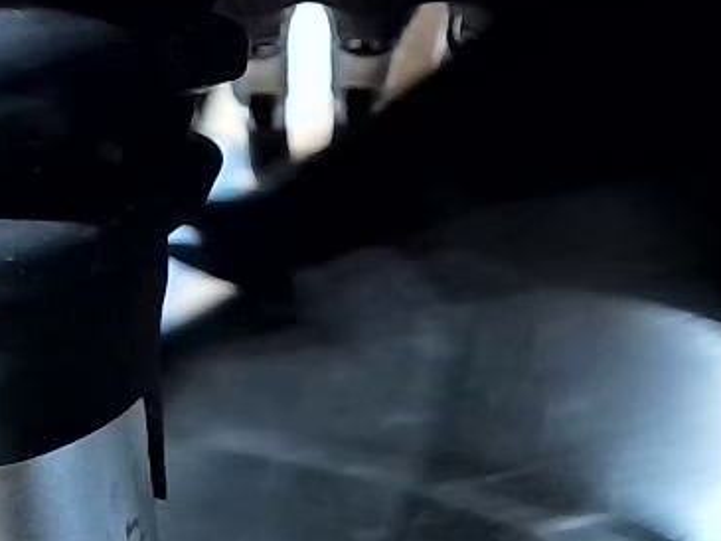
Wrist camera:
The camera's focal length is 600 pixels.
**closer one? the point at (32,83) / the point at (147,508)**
point at (32,83)

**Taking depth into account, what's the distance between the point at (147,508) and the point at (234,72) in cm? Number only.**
6.1

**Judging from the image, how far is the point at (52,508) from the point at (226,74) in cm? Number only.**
5.6

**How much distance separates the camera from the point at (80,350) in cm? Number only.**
6.3

